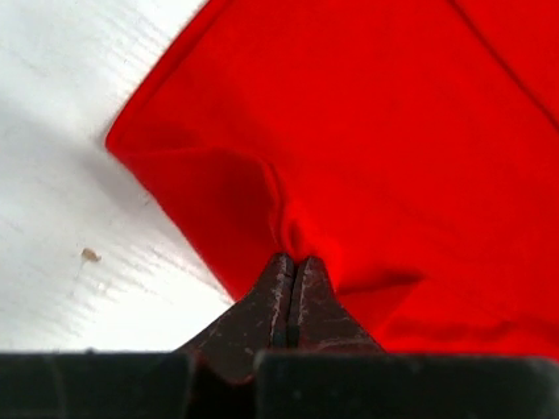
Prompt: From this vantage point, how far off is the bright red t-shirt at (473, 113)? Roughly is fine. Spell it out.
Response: twenty-four centimetres

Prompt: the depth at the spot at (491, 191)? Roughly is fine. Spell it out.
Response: twenty-six centimetres

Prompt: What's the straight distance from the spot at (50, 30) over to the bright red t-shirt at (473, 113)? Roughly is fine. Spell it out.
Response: eighteen centimetres

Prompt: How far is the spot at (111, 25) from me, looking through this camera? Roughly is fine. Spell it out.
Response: nineteen centimetres

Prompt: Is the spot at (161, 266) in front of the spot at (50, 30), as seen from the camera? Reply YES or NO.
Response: NO

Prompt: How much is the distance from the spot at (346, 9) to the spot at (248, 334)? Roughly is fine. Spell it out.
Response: sixteen centimetres

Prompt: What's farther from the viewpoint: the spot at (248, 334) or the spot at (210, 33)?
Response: the spot at (210, 33)

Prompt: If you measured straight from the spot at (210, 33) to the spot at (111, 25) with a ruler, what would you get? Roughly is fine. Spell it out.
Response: three centimetres

